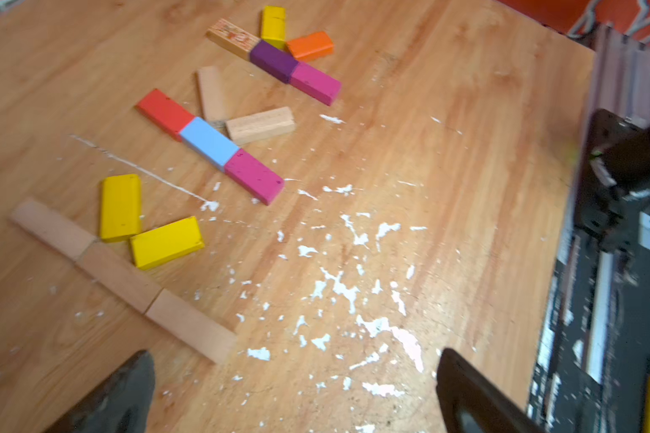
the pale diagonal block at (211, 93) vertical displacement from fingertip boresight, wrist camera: 0.045 metres up
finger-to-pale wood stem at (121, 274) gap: 0.216 metres
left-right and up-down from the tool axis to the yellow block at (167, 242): 0.118 metres left / 0.061 metres down
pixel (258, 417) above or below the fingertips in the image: below
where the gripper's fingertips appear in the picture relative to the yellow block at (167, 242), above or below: below
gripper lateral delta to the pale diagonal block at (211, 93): 0.097 metres left
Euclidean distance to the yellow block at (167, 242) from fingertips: 0.205 metres
